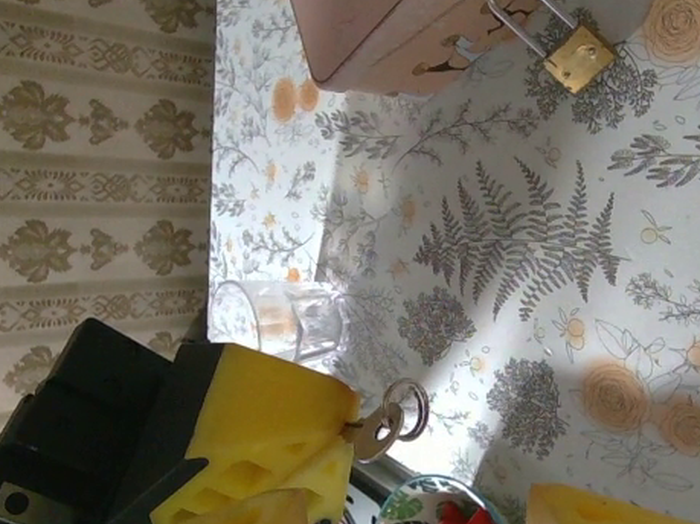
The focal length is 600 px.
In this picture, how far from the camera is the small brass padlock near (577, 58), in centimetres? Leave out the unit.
29.8

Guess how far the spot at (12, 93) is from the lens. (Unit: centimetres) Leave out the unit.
63.4

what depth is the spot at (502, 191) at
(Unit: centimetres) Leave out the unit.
36.5

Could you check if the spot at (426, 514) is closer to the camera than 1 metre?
yes

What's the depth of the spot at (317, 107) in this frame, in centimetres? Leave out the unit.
51.5

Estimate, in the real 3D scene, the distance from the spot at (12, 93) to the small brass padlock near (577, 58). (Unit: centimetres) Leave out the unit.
56.6

